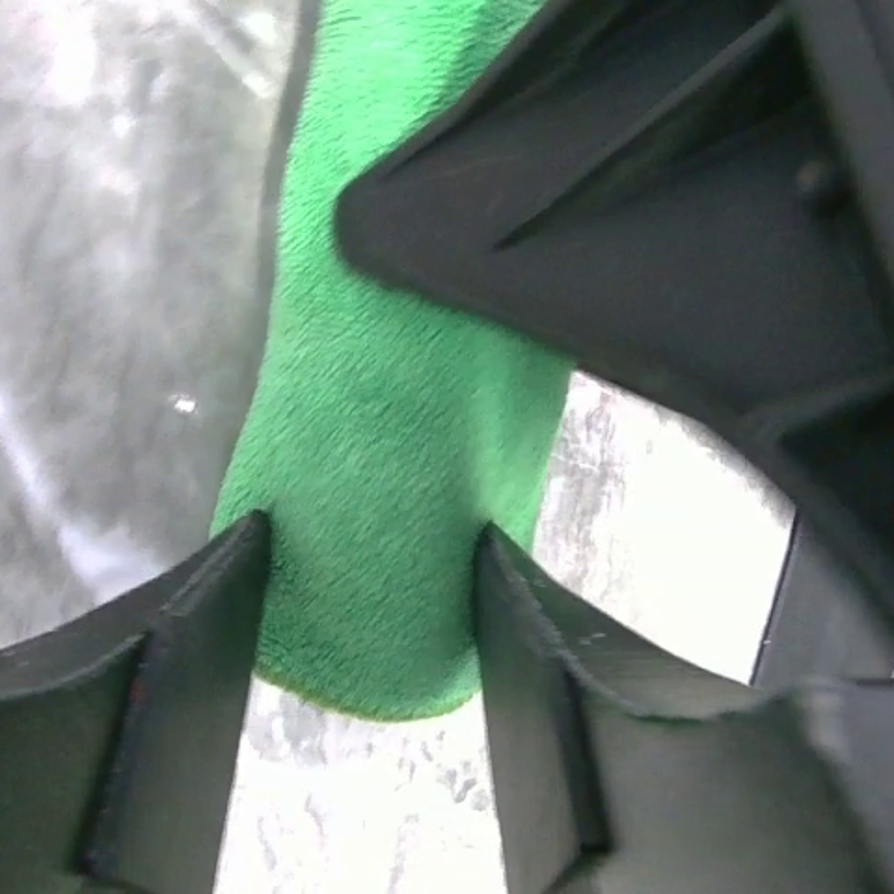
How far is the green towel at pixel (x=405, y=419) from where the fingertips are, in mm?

28

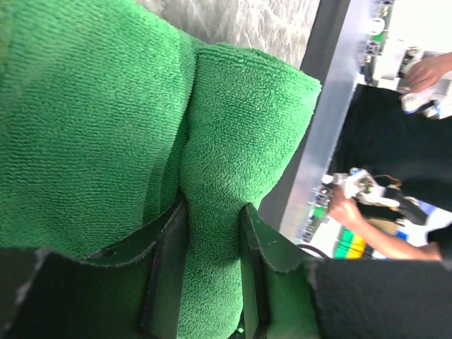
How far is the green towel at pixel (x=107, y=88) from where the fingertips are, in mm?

82

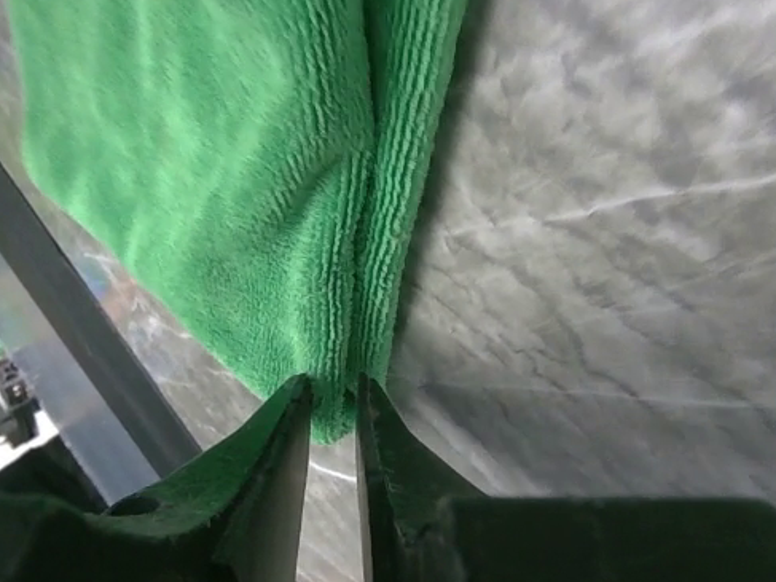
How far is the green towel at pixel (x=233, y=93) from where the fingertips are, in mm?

70

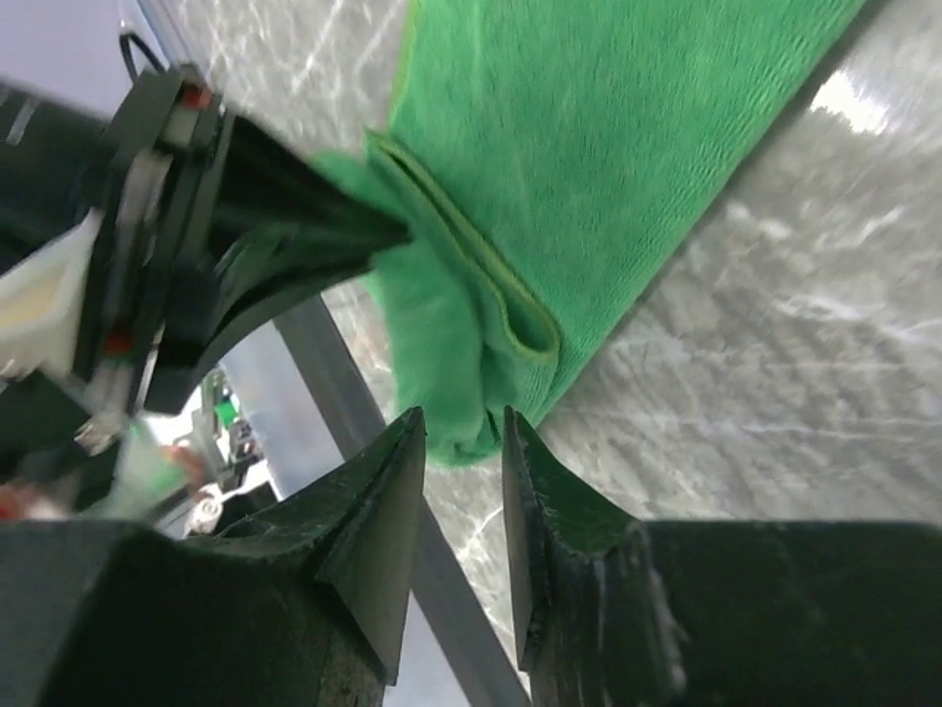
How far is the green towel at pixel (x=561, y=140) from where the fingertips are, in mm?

102

